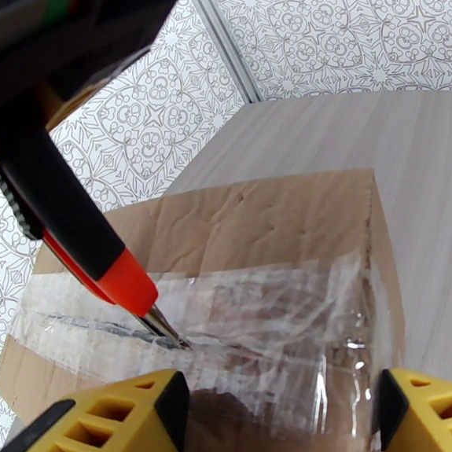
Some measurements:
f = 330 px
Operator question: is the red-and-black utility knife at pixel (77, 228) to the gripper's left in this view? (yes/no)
Yes
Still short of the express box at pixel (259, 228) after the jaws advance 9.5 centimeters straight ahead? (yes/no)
No
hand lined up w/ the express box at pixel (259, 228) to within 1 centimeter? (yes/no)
No
